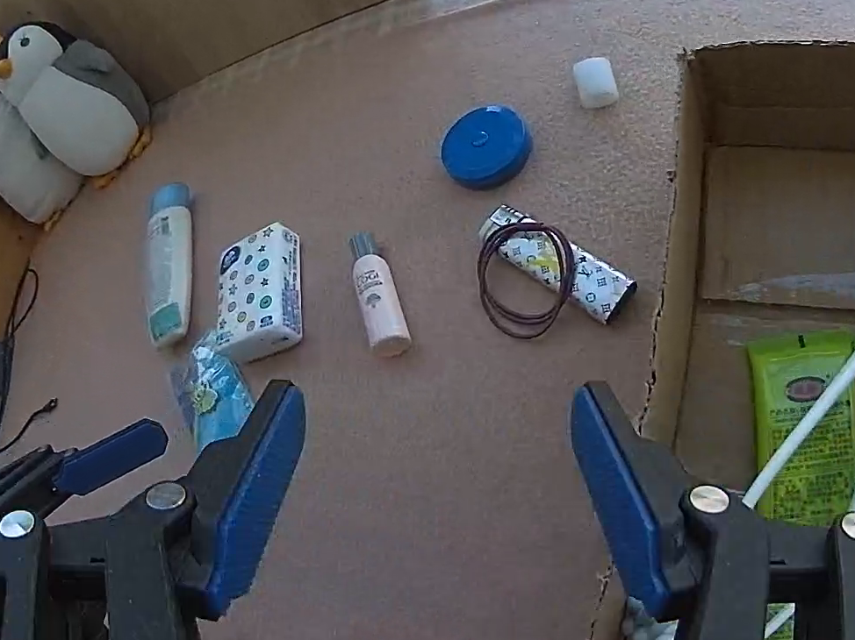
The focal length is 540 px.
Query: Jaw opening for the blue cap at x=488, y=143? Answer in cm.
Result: About 5.0 cm
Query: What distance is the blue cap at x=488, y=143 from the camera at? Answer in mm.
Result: About 289 mm
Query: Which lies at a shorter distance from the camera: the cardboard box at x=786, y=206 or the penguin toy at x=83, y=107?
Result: The cardboard box
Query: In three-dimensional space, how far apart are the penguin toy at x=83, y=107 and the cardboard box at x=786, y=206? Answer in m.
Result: About 0.617 m
